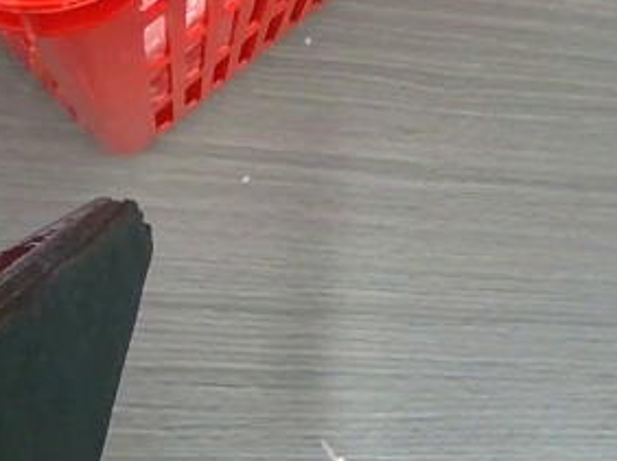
Query: camera to the spot at pixel 257,31 distance pls
I need it in inches.
Result: About 12.9 inches.
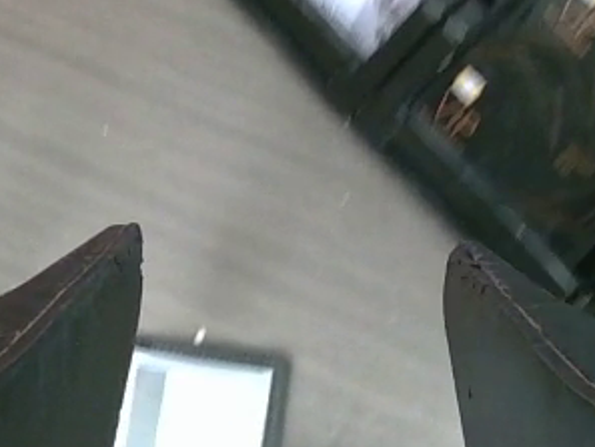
Query: camera to the spot at pixel 181,93 distance pls
I need it in inches.
Result: About 13.2 inches.
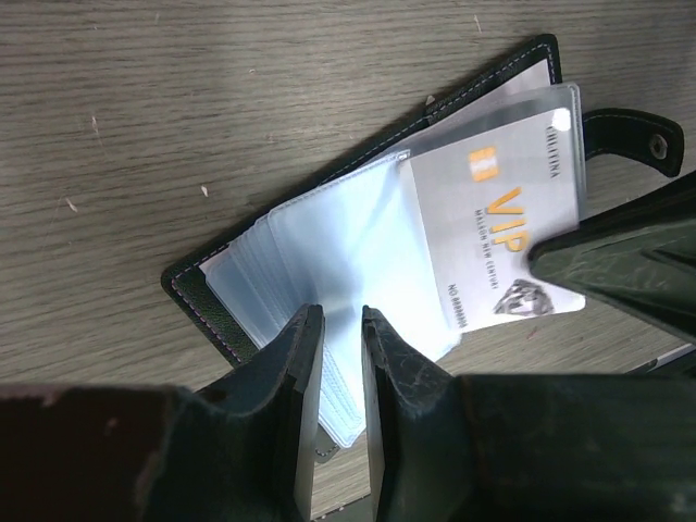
Query: camera to the spot at pixel 458,188 distance pls
I need it in inches.
Result: About 5.8 inches.
